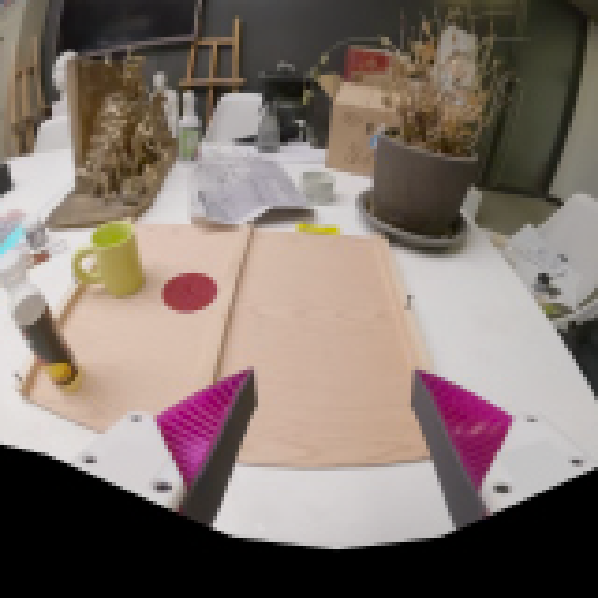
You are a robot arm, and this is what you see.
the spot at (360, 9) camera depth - 5.5 feet
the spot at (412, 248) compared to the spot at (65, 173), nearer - The spot at (412, 248)
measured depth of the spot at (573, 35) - 5.2 feet
